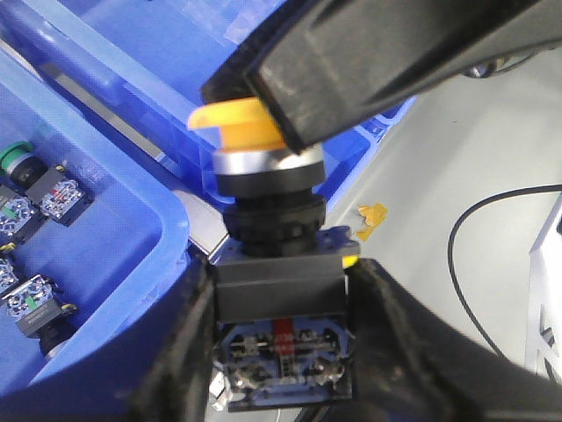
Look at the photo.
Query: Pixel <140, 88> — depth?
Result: about 27.6 cm
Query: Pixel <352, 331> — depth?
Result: about 10.9 cm
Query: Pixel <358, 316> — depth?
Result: about 10.3 cm
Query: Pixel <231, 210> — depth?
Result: about 11.7 cm
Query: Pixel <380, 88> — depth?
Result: about 9.9 cm
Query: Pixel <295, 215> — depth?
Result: about 10.9 cm
